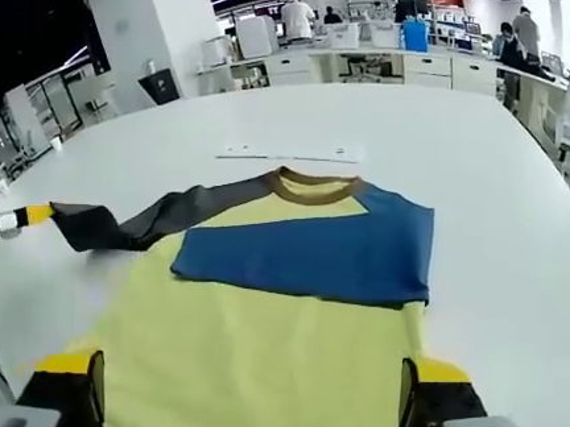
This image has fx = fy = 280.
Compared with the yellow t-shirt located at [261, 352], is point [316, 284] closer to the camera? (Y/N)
N.

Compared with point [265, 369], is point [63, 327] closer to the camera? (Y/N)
N.

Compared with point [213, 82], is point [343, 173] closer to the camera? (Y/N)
Y.

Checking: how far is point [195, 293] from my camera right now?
Roughly 285 mm.

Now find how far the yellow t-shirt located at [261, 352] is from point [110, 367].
Roughly 163 mm.

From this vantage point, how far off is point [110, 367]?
Roughly 212 mm.

